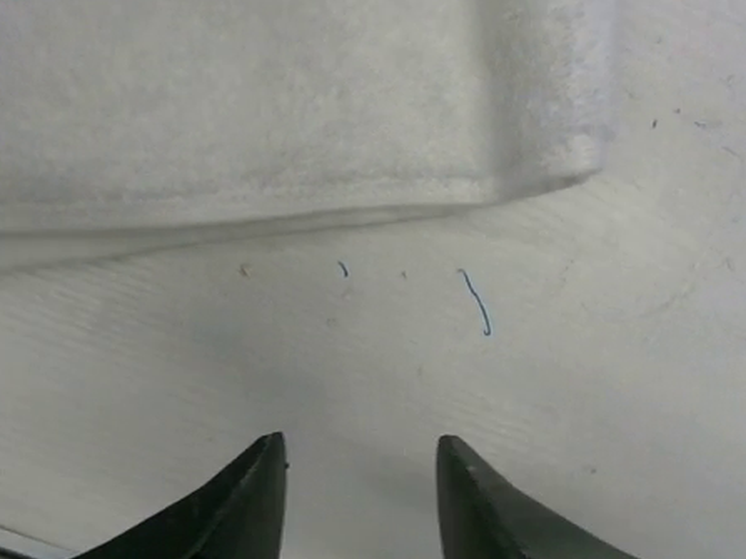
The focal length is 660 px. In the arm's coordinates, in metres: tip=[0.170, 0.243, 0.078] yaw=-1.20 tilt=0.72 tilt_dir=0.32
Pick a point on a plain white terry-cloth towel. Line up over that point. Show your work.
Plain white terry-cloth towel: at (191, 102)
Going straight down, the gripper lands at: (352, 392)
Gap right in the picture ≈ -0.046 m
Gap up in the picture ≈ 0.088 m
Picture right, in the arm's axes = (cos(yaw), sin(yaw)) = (cos(-1.20), sin(-1.20)) = (0.362, -0.932)
Picture up, in the arm's axes = (-sin(yaw), cos(yaw)) = (0.932, 0.362)
Move = gap right × picture right + gap up × picture up = -0.046 × (0.362, -0.932) + 0.088 × (0.932, 0.362) = (0.065, 0.075) m
New position = tip + move = (0.170, 0.243) + (0.065, 0.075) = (0.235, 0.318) m
Length of the move = √(0.065² + 0.075²) = 0.099 m
Lined up already (within 0.02 m)? 0.099 ≥ 0.02, so no
